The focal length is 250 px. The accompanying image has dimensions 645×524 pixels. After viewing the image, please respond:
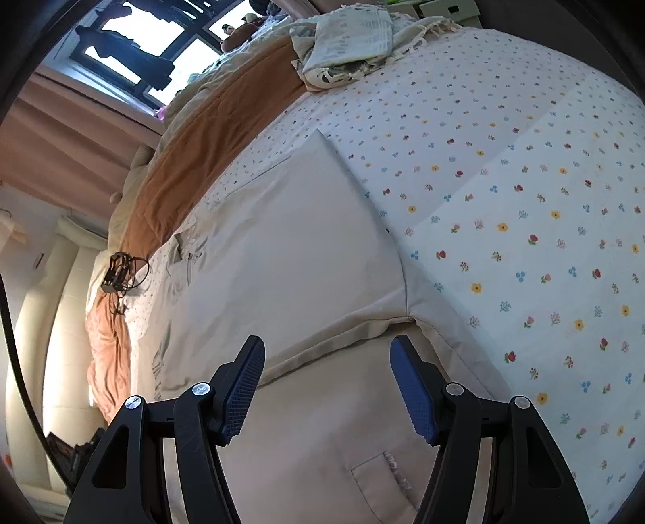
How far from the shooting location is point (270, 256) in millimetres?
286

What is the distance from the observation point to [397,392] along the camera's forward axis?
5.73 inches

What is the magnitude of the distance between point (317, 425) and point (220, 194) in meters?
0.505

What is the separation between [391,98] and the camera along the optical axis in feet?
0.890

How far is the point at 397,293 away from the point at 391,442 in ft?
0.336

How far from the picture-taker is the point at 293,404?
18.9 cm

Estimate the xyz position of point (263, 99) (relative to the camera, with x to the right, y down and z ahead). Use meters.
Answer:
(-0.168, -0.475, 0.524)

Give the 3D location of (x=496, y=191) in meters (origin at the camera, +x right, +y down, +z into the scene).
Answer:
(0.133, -0.067, 0.152)

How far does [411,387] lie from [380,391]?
0.076 metres

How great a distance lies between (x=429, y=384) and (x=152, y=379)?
22.70 inches

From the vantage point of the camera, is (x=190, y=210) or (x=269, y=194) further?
(x=190, y=210)

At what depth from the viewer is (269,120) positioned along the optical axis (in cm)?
50.2

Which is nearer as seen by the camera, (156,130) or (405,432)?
(405,432)

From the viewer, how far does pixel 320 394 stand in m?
0.178

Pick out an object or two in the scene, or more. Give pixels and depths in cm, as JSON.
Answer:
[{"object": "pocket", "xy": [387, 480], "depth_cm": 11.9}]

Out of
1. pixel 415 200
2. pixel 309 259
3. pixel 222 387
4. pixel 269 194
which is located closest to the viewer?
pixel 222 387

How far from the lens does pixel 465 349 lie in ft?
0.414

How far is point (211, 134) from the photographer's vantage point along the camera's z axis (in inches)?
21.42
